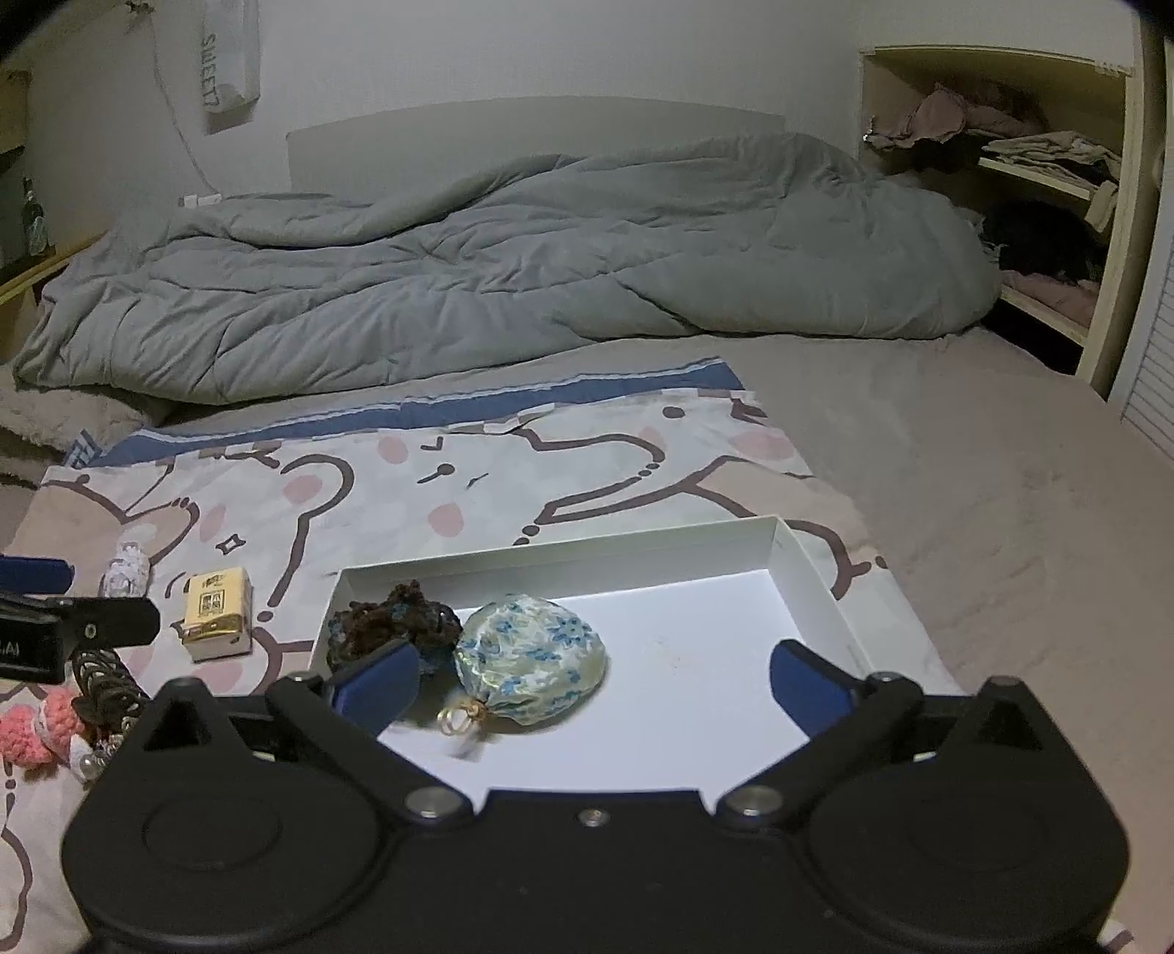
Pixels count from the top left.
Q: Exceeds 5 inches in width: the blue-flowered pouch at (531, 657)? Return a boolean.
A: false
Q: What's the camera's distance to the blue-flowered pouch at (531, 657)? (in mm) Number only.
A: 314
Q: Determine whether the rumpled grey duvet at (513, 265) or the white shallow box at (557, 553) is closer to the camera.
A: white shallow box
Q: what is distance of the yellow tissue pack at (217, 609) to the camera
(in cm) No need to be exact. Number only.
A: 34
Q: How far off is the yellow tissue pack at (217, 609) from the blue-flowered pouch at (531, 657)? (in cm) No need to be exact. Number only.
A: 25
